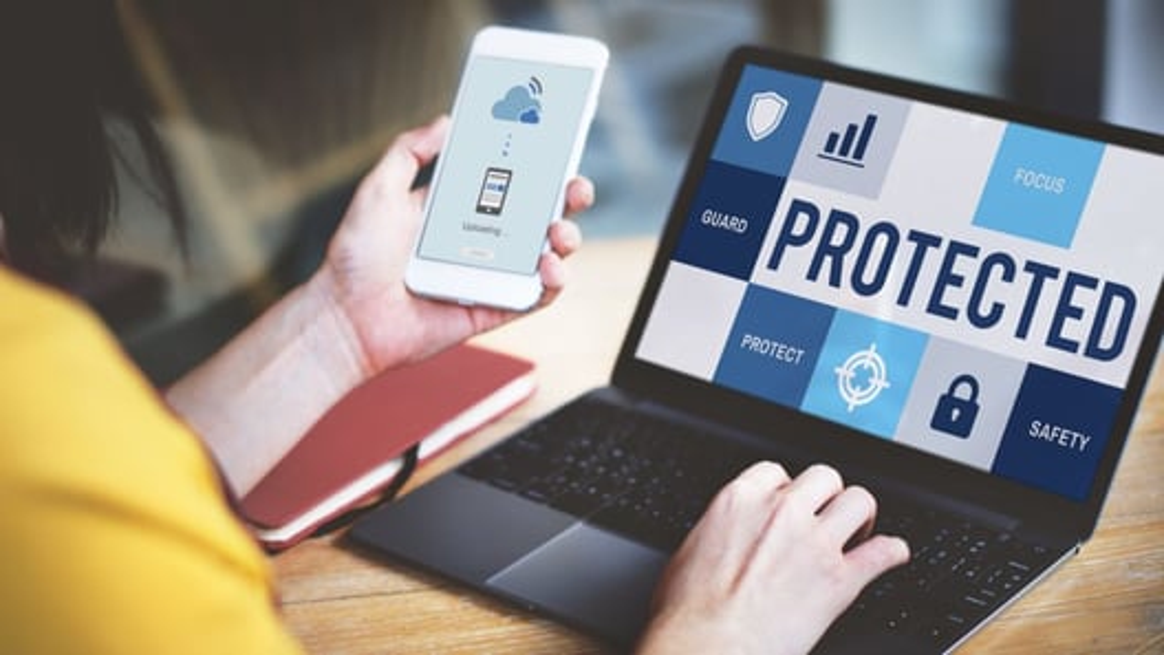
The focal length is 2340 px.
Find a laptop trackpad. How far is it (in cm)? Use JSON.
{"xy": [589, 581], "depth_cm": 103.9}
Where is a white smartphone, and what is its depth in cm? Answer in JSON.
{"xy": [505, 166], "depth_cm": 114.1}
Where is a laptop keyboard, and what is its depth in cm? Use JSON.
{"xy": [695, 468], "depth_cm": 110.6}
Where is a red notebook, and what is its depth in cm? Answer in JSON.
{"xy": [382, 437], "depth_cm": 115.8}
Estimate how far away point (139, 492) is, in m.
0.761
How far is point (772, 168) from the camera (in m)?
1.144
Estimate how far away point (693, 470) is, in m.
1.105
